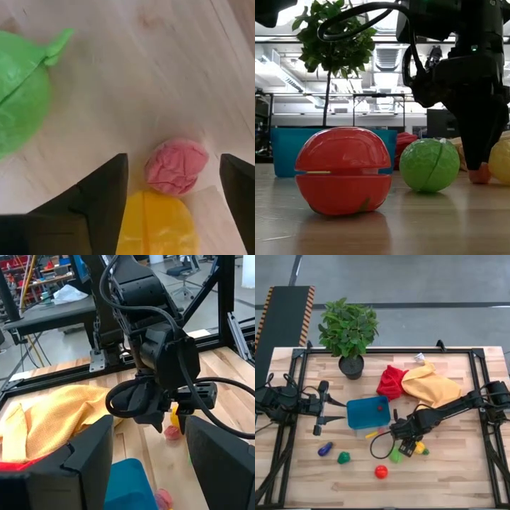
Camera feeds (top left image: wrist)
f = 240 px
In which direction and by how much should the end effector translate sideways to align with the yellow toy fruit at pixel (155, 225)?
For the yellow toy fruit at pixel (155, 225): 0.012 metres to the left.
